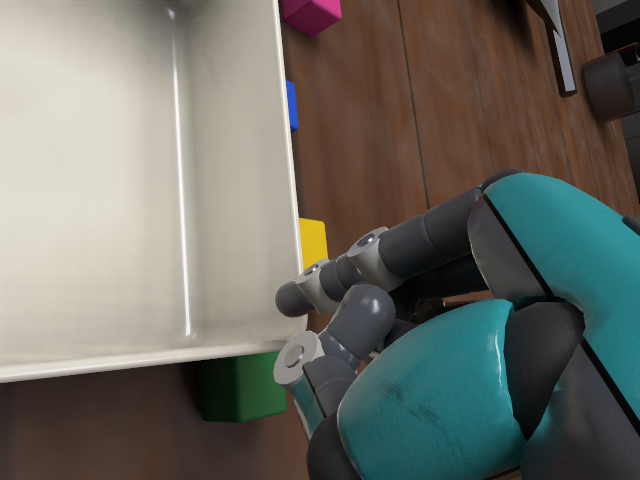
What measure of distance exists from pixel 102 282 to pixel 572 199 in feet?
0.44

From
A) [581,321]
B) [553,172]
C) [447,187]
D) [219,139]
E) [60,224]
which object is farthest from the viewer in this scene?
[553,172]

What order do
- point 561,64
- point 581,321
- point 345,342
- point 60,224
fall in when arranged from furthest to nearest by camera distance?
point 561,64, point 60,224, point 345,342, point 581,321

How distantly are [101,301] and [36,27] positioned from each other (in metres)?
0.09

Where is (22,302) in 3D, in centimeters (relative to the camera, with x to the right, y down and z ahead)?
(-8.1, 1.7, 13.8)

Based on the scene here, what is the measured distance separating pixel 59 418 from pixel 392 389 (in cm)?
11.9

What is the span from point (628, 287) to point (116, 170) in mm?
153

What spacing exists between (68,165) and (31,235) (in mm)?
25

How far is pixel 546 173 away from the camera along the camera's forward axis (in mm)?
536

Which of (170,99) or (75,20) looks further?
(170,99)

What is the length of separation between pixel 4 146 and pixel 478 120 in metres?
0.36

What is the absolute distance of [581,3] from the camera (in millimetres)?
915

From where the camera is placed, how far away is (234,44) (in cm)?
17.4

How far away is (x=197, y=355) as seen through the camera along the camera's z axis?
0.12 meters

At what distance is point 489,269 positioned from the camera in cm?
7.0

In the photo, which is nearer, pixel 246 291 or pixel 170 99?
pixel 246 291

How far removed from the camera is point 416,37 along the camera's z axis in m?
0.37

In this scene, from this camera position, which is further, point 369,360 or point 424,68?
point 424,68

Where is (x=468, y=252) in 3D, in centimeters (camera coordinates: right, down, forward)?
(2.8, 0.2, 9.4)

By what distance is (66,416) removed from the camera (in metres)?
0.14

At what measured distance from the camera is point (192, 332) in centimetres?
17.3

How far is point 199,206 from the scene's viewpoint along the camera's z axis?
7.11 inches

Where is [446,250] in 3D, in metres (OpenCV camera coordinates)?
(0.023, 0.002, 0.094)
